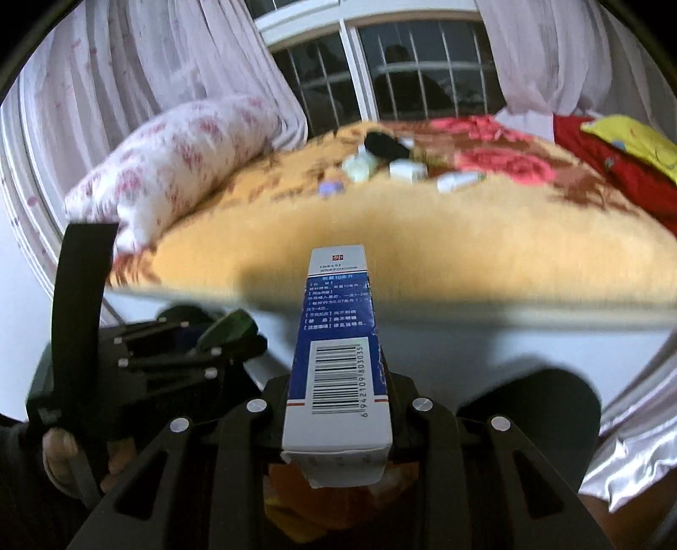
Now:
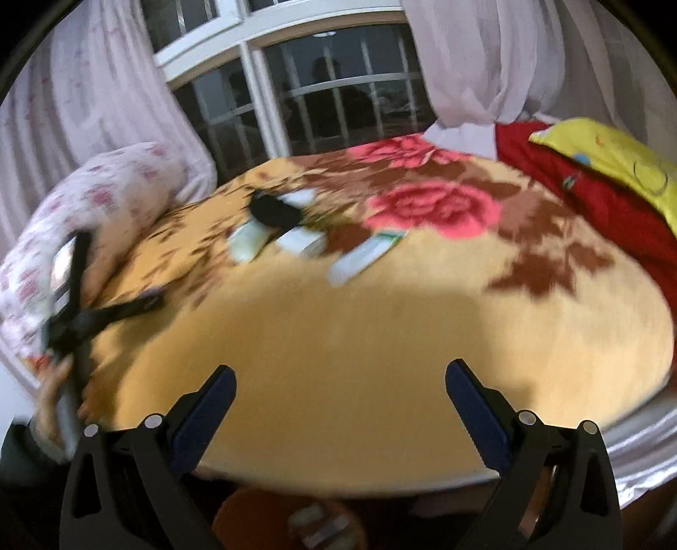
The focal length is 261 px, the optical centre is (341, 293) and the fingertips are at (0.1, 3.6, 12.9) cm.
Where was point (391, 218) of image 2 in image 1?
[475, 166]
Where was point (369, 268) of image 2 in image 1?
[466, 189]
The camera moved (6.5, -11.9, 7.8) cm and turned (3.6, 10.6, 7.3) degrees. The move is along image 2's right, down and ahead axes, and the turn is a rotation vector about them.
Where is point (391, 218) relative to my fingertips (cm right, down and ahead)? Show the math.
Same point in image 1: (475, 166)
Lens distortion: too large to triangulate
Depth by eye ~ 34.8 cm
Right of the camera ~ 7.0 cm
Down from the camera ~ -10.4 cm
Offset = (right, down, depth) - fingertips = (7.0, -10.4, 34.8) - (0.1, 3.6, 12.9) = (6.9, -14.0, 21.9) cm
Between the fingers? no
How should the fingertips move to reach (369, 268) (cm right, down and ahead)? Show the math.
Same point in image 1: (466, 189)
Lens distortion: too large to triangulate
Depth by eye ~ 27.2 cm
Right of the camera = (x - centre x) * depth / focal length = (369 - 341) * 27.2 / 261 = 2.9 cm
Down from the camera = (y - centre y) * depth / focal length = (268 - 293) * 27.2 / 261 = -2.6 cm
Offset = (right, down, depth) - fingertips = (2.9, -2.6, 27.2) - (0.1, 3.6, 12.9) = (2.8, -6.2, 14.3) cm
Between the fingers? no
